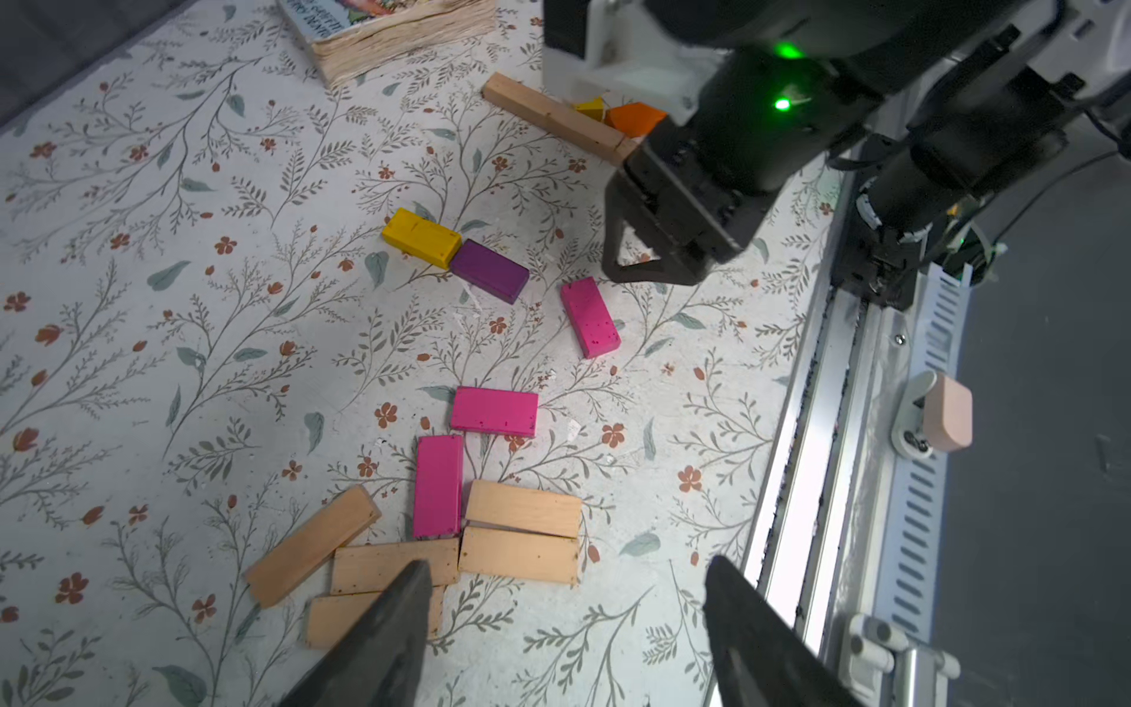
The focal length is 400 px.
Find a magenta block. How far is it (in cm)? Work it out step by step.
Location: (437, 488)
Opposite edges: (414, 486), (462, 488)
Size in the image = sqrt((462 - 414)**2 + (488 - 486)**2) = 48 px
Real size ~ 3.1 cm
Distance = focal length * real size / size in the image = 400 * 3.1 / 48 = 25.8 cm
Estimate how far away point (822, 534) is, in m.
0.286
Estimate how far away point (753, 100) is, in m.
0.147
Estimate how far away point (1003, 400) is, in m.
0.332
